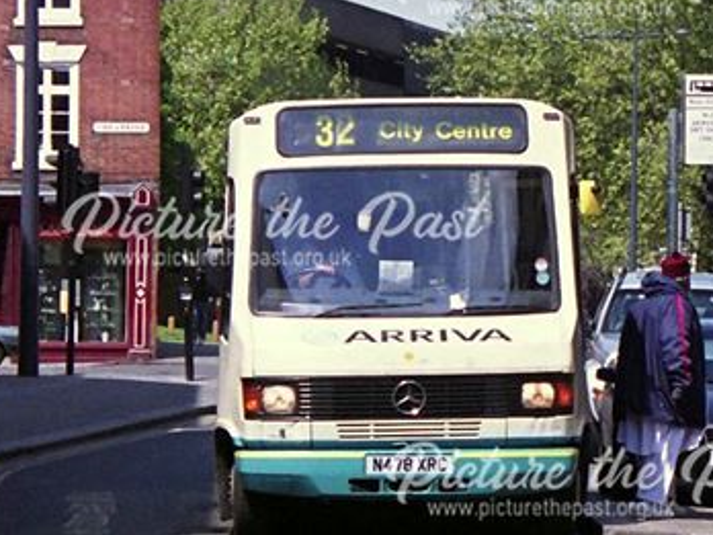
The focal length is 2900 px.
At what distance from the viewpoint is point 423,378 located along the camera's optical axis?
1870 cm

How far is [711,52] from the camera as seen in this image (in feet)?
224

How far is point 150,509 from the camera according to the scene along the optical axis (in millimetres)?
22393

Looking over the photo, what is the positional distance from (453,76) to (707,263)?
19.3 metres

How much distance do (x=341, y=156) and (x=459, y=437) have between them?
7.16ft

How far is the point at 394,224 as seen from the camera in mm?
19264

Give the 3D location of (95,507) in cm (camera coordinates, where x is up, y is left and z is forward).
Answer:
(-182, 198, 2237)

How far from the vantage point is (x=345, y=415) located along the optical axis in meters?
18.7

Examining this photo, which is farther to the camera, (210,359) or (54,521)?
(210,359)

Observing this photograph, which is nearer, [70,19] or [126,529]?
[126,529]

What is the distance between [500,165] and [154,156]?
4664 cm

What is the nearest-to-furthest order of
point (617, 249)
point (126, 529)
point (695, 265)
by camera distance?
point (126, 529) < point (695, 265) < point (617, 249)

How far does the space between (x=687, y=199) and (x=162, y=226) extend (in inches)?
525

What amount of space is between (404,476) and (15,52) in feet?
157

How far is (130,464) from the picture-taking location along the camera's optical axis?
28.0 meters

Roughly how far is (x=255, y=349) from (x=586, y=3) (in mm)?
53557

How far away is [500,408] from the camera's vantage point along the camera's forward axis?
1875 centimetres

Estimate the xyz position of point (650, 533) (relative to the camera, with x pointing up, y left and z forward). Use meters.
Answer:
(-1.77, -1.95, 19.26)

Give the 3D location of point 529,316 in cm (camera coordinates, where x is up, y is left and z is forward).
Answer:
(-32, -113, 1892)

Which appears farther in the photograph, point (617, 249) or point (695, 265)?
point (617, 249)

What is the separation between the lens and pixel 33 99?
45524 mm

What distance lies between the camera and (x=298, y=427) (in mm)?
18690

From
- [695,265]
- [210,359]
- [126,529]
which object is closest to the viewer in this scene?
[126,529]
